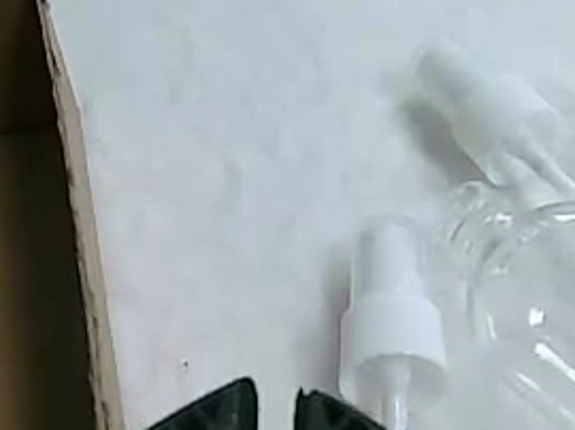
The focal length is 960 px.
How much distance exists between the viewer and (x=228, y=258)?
25.3cm

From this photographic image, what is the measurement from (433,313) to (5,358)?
0.352ft

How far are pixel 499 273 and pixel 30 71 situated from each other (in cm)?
13.5

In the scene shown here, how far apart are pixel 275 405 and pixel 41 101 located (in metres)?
0.112

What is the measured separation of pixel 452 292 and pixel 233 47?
0.115 metres

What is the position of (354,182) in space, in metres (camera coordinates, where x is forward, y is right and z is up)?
(0.267, 0.019, 0.009)

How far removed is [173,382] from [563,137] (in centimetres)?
12.1

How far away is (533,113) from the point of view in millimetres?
253

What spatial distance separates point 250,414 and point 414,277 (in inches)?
3.79

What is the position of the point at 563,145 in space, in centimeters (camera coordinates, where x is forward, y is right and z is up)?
(25.5, 7.3, 1.8)

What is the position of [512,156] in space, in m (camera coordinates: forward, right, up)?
(0.252, 0.059, 0.015)

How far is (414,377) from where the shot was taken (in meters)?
0.214

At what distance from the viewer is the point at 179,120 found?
0.285 metres

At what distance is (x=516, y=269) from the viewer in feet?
0.766

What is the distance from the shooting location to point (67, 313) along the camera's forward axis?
248 millimetres

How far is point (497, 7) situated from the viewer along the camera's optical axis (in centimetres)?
30.8

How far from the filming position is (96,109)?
11.40 inches

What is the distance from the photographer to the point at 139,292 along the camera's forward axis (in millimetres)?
247
